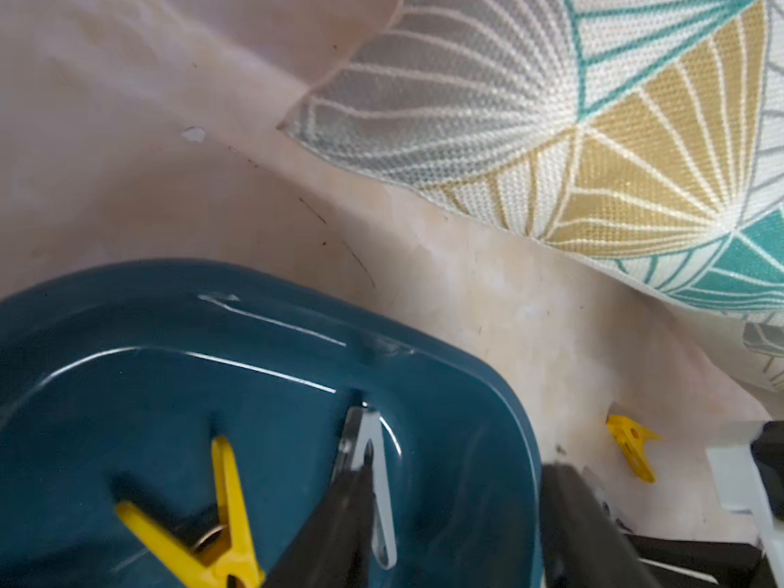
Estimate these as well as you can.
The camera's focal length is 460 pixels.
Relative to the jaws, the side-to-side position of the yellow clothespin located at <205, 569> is 71 millimeters left.
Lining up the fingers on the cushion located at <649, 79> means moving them 54 millimeters right and 66 millimeters up.
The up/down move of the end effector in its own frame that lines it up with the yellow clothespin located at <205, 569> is 51 millimeters down.
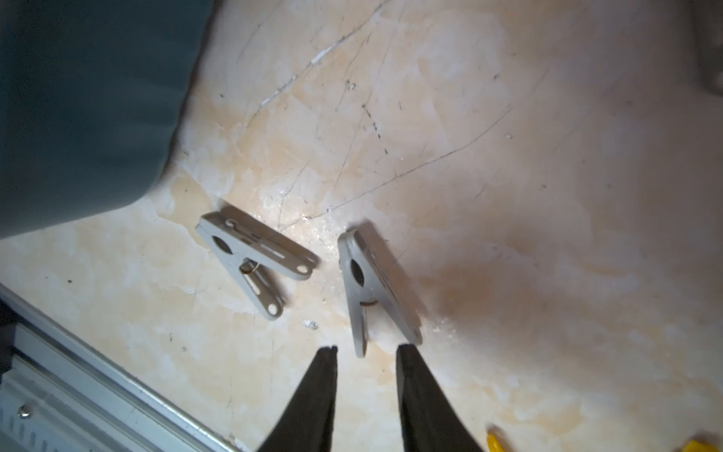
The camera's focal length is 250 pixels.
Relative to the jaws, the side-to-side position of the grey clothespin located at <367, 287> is 3 millimeters left.
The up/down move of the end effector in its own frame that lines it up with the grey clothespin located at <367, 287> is 16 millimeters up.
